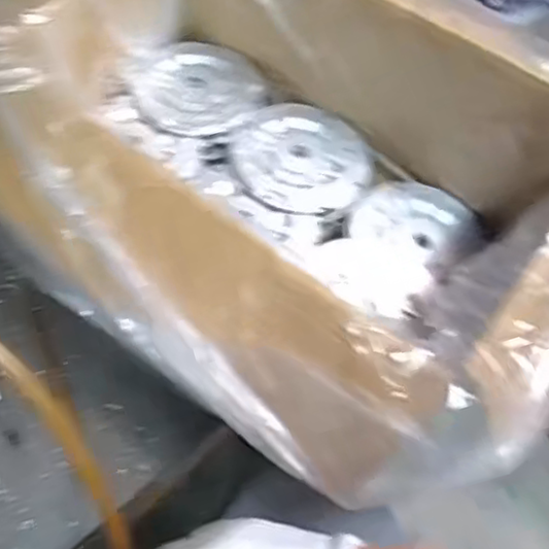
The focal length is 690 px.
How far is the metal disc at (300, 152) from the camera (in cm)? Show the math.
Opposite edges: (229, 159), (372, 159)
True size ≈ 14.7 cm
Size in the image = 372 - 229 = 143 px
Distance from the camera = focal length · true size / size in the image = 690 · 14.7 / 143 = 70.9 cm
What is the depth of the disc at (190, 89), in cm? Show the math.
Opposite edges: (130, 89), (269, 89)
True size ≈ 15.0 cm
Size in the image = 269 - 130 = 139 px
Distance from the camera = focal length · true size / size in the image = 690 · 15.0 / 139 = 74.5 cm
